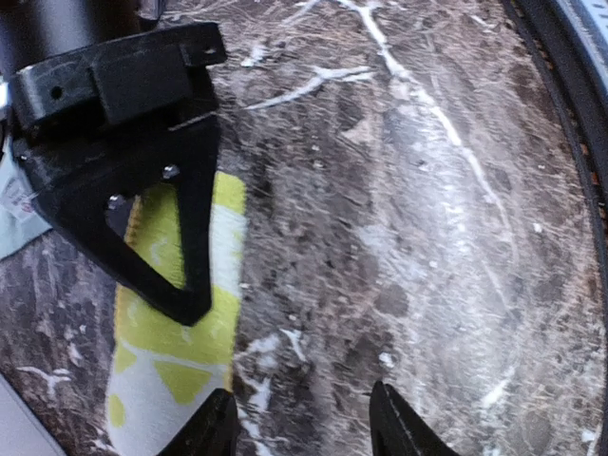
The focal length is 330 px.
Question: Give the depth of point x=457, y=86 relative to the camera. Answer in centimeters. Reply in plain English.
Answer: Along the camera's viewing axis, point x=457, y=86 is 15.3 cm out.

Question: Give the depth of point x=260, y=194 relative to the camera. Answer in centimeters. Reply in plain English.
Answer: Along the camera's viewing axis, point x=260, y=194 is 16.3 cm out.

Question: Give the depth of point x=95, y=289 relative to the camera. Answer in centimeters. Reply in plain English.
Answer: Along the camera's viewing axis, point x=95, y=289 is 17.2 cm out.

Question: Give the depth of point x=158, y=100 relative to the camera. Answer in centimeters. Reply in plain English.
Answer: Along the camera's viewing axis, point x=158, y=100 is 7.6 cm out.

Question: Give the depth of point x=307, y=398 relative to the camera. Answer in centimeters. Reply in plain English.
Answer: Along the camera's viewing axis, point x=307, y=398 is 14.8 cm out.

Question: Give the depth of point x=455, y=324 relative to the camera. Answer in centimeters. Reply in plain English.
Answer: Along the camera's viewing axis, point x=455, y=324 is 14.1 cm out.

